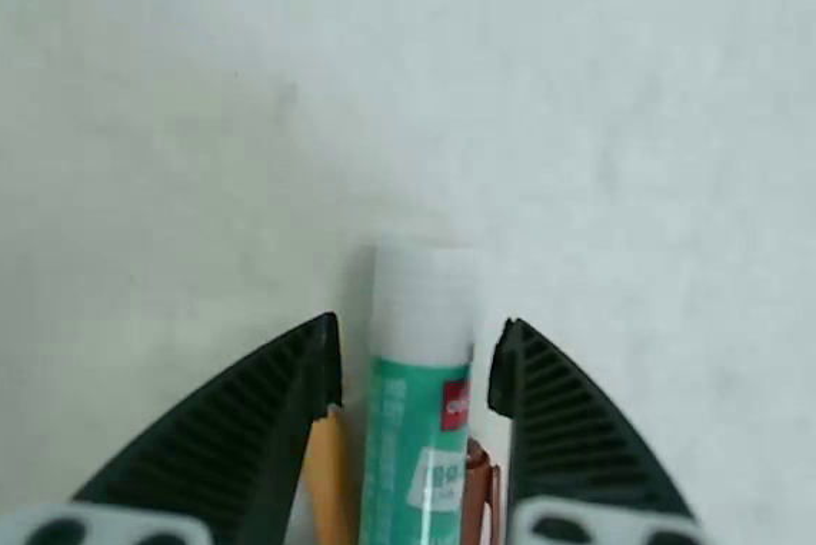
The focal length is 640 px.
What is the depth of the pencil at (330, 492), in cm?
15.3
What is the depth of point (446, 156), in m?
0.151
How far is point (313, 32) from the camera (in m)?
0.147
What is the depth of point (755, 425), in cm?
16.2
